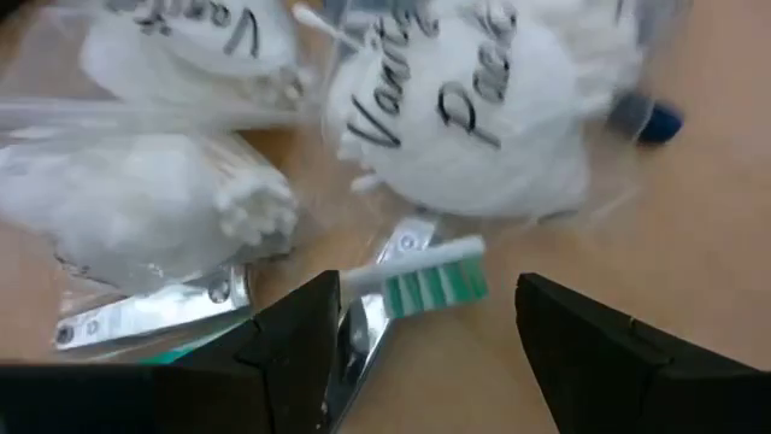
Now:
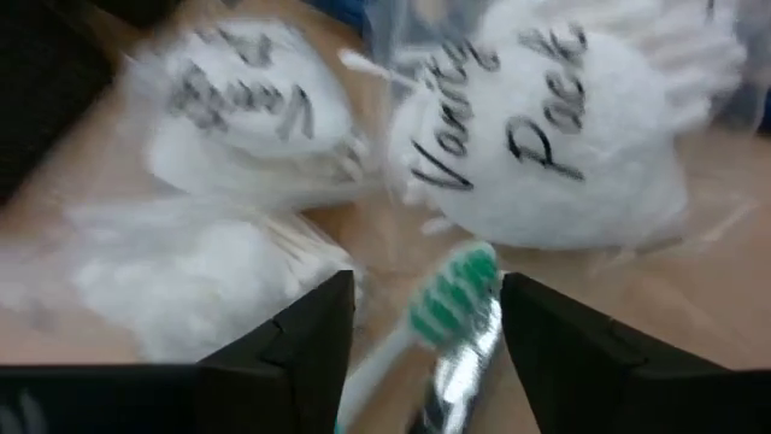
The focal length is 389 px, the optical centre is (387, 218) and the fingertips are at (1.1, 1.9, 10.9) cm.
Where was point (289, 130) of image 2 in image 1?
[235, 47]
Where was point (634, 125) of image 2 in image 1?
[548, 105]
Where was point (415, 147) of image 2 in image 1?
[353, 103]
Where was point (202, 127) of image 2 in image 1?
[144, 24]
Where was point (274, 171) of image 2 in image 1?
[214, 86]
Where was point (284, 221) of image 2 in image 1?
[221, 139]
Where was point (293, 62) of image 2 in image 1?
out of view
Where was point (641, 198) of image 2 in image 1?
[549, 173]
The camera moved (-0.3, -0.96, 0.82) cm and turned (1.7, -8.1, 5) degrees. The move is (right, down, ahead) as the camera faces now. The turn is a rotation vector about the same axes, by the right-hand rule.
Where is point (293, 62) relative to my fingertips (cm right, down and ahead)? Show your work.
In image 1: out of view, so can't triangulate
Estimated depth ≈ 13.0 cm
Right of the camera = (x - centre x) · depth / focal length = (293 - 387) · 13.0 / 389 = -3.1 cm
Down from the camera = (y - centre y) · depth / focal length = (62 - 218) · 13.0 / 389 = -5.2 cm
From the fingertips = (right, down, depth) - fingertips = (-3.1, -5.2, 13.0) - (1.1, 1.9, 10.9) = (-4.2, -7.1, 2.1) cm
Would closing now pinch that exact spot? no
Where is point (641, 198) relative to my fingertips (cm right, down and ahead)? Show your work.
In image 1: (549, 173)
Lens distortion: small
With the camera's turn undone = (549, 173) rotated by (-1.7, 8.1, -5) degrees = (613, 164)
Shift in y = 164 - 198 = -34 px
Pixels from centre = 164 - 218 = -54 px
Depth = (focal length · move down - pixels from centre · move ahead) / shift = (389 · (-0.96) - (-54) · 0.82) / (-34) = (-373.44 - (-44.28)) / (-34) = -329.16 / (-34) = 9.7 cm
Right of the camera = (x - centre x) · depth / focal length = (641 - 387) · 9.7 / 389 = 6.3 cm
Down from the camera = (y - centre y) · depth / focal length = (198 - 218) · 9.7 / 389 = -0.5 cm
From the fingertips = (right, down, depth) - fingertips = (6.3, -0.5, 9.7) - (1.1, 1.9, 10.9) = (5.2, -2.4, -1.2) cm
Would closing now pinch that exact spot? no
